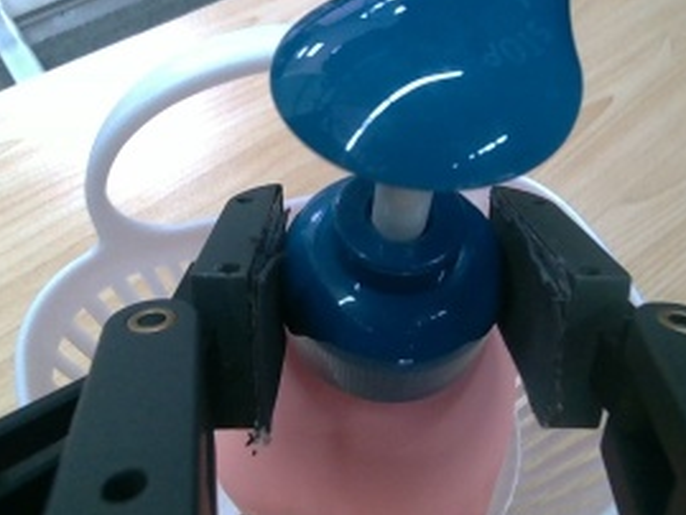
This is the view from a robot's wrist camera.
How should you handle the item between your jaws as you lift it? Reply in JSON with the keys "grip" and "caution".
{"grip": "hold firmly around the collar below the pump head", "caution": "keep it upright and avoid pressing the pump head down"}
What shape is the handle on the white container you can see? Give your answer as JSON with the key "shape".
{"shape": "curved loop"}
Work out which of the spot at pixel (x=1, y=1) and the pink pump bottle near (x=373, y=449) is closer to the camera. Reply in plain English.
The pink pump bottle near (x=373, y=449) is nearer the lens.
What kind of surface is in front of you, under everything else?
A light wood-grain surface
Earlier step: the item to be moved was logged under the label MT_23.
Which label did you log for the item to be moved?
The item was logged under the label MT_23.
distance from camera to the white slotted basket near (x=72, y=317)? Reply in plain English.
Depth: 138 millimetres.
